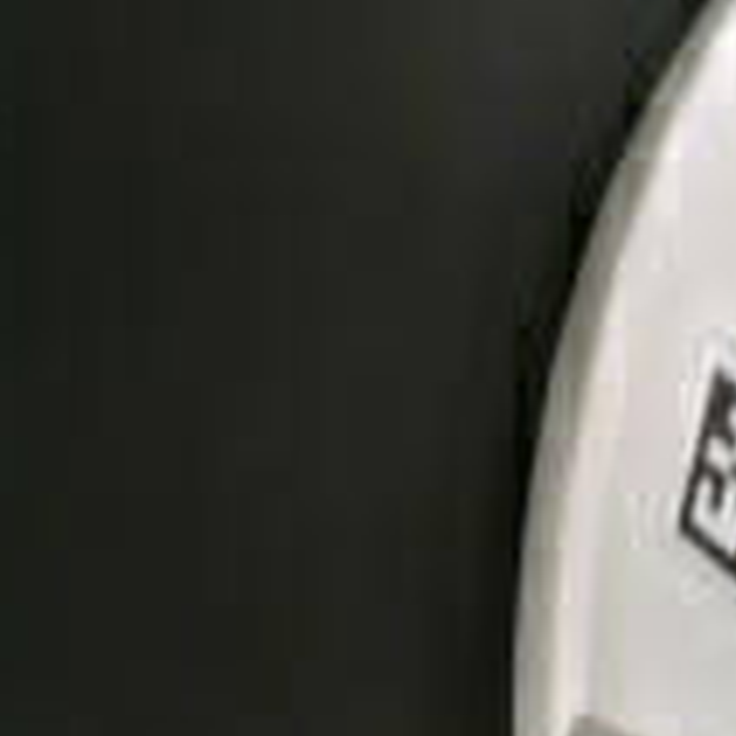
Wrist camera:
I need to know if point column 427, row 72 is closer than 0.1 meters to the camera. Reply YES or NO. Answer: NO
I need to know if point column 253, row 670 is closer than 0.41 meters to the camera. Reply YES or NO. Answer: YES
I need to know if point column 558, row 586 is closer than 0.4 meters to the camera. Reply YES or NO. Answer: YES
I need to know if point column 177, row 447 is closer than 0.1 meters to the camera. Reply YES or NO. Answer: NO
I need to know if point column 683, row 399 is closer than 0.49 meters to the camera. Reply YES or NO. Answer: YES
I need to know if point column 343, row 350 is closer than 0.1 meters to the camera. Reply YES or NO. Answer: NO
